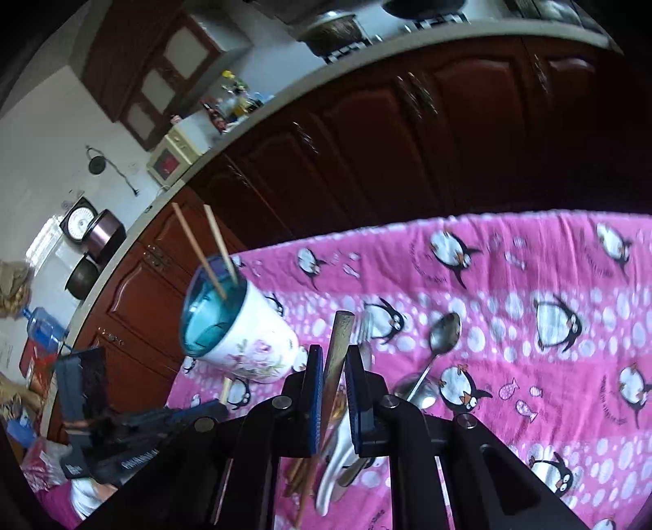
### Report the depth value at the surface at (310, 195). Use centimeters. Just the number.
103.0

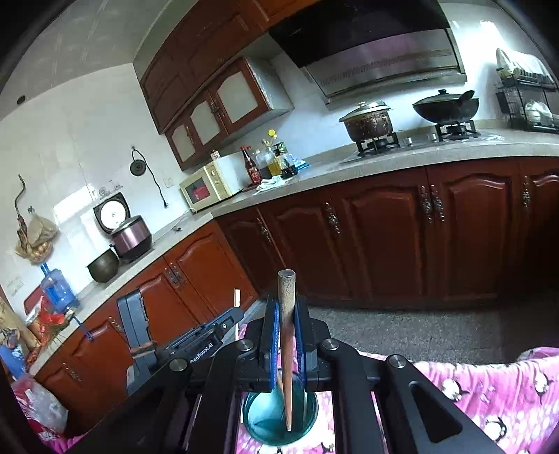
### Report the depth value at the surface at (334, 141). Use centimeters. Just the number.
121.6

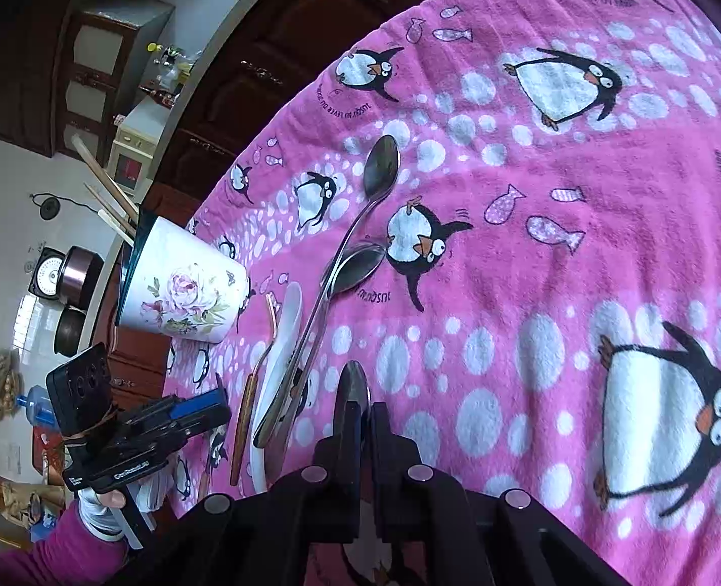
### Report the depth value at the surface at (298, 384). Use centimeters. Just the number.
17.0

